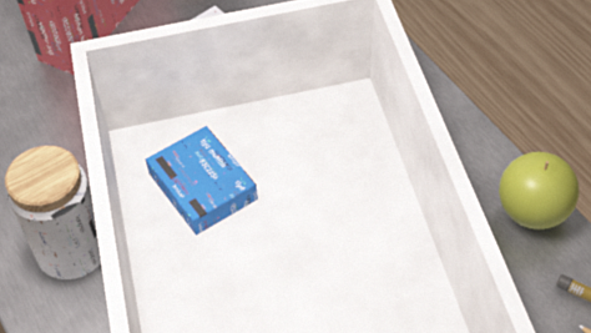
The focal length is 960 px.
Estimate, in the real 3D scene, the distance from pixel [409, 243] to the jar located at [55, 211].
a: 591 millimetres
b: 319 millimetres
c: 1093 millimetres
b
Depth order question: does the jar located at [55, 211] come after pixel [435, 76] going away from the camera?
a: Yes
b: No
b
Does pixel [409, 61] sit beyond the 300 millimetres mark from the camera?
a: No
b: Yes
b
How far does the camera sit from pixel [423, 142]?
a: 455 millimetres
b: 846 millimetres
c: 132 millimetres
d: 245 millimetres
b
Need depth of pixel [218, 144] from the camera.
a: 1833 millimetres
b: 1301 millimetres
c: 924 millimetres
d: 656 millimetres
c
For this image, determine the depth of pixel [237, 150].
a: 1650 millimetres
b: 2859 millimetres
c: 4953 millimetres
d: 952 millimetres
d
Where along the depth axis is pixel [409, 243], counting from the camera?
a: 882 millimetres
b: 1763 millimetres
c: 3527 millimetres
d: 441 millimetres
a
What's the depth to pixel [129, 225]?
a: 1865 millimetres
b: 902 millimetres
c: 1297 millimetres
b
